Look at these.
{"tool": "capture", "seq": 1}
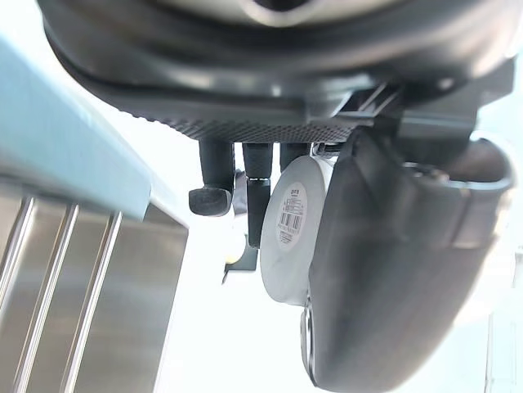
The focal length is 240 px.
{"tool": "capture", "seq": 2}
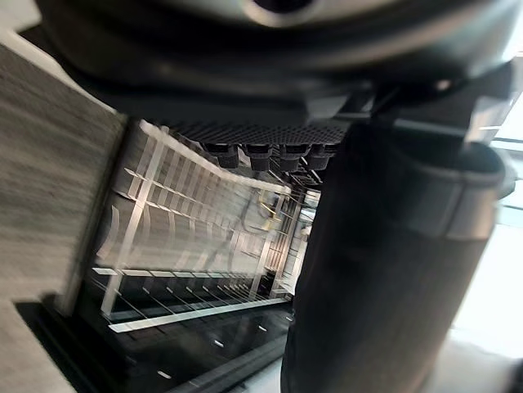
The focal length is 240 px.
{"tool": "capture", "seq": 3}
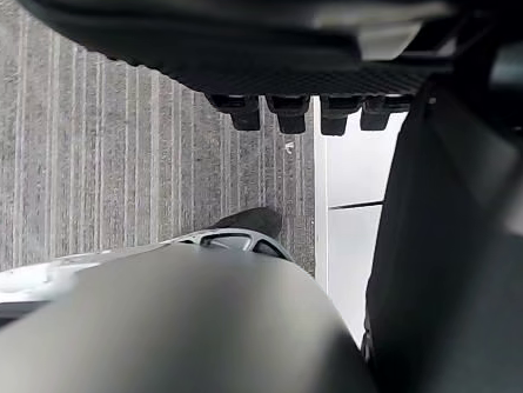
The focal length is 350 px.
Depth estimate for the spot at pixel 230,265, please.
9.1 cm
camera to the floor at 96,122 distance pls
61.2 cm
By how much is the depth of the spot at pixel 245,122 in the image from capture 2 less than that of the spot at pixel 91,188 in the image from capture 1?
6.0 cm
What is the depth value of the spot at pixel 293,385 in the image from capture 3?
6.3 cm
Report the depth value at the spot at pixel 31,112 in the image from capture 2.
47.9 cm
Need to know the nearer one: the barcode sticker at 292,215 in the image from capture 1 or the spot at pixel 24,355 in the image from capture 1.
the barcode sticker at 292,215 in the image from capture 1
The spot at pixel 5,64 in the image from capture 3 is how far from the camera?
61.1 cm
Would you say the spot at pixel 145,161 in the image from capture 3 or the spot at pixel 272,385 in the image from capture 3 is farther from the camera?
the spot at pixel 145,161 in the image from capture 3
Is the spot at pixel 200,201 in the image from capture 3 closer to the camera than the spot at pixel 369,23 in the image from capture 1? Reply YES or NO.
NO
